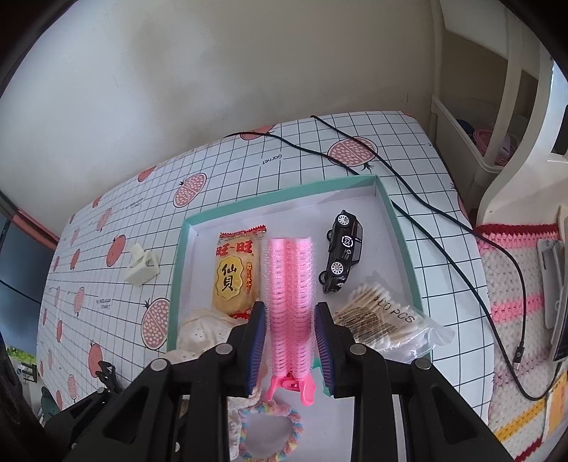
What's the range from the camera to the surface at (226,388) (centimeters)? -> 6.3 centimeters from the camera.
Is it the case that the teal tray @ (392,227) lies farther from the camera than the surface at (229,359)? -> yes
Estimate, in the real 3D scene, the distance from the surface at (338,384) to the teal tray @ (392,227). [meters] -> Best guess: 0.164 meters.
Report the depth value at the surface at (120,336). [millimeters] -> Close to 241 millimeters.
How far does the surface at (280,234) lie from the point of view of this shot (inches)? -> About 9.1 inches from the camera.
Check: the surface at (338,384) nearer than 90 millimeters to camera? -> yes
